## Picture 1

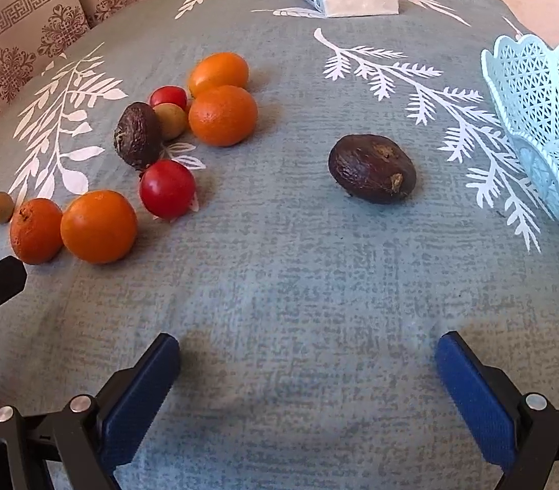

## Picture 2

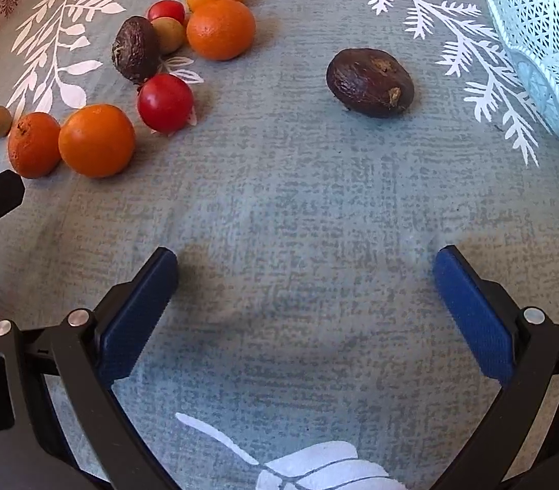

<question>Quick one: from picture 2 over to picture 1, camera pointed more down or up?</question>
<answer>up</answer>
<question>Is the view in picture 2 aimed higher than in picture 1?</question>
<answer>no</answer>
